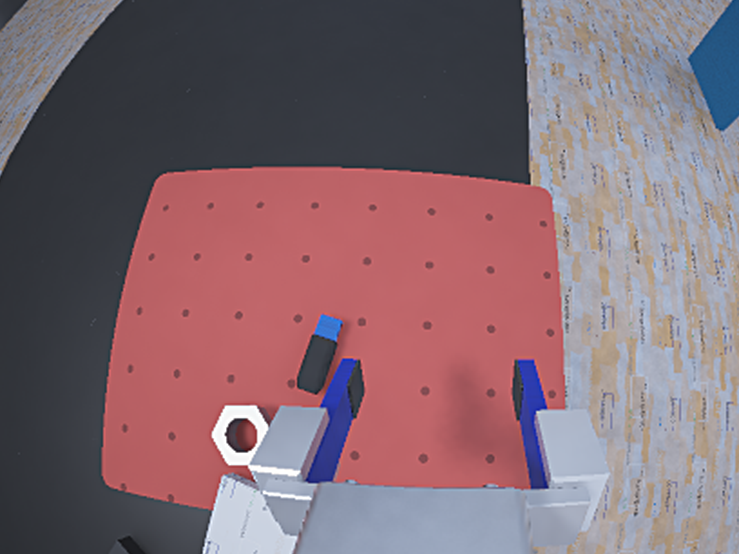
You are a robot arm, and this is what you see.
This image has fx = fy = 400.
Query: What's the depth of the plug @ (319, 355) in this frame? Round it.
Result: About 27 cm
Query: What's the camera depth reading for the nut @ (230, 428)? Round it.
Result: About 25 cm
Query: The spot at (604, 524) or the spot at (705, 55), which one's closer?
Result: The spot at (604, 524)
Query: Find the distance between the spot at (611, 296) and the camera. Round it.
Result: About 118 cm
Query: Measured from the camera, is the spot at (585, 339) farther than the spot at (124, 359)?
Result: Yes
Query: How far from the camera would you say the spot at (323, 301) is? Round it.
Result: About 29 cm
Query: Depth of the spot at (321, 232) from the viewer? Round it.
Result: About 32 cm
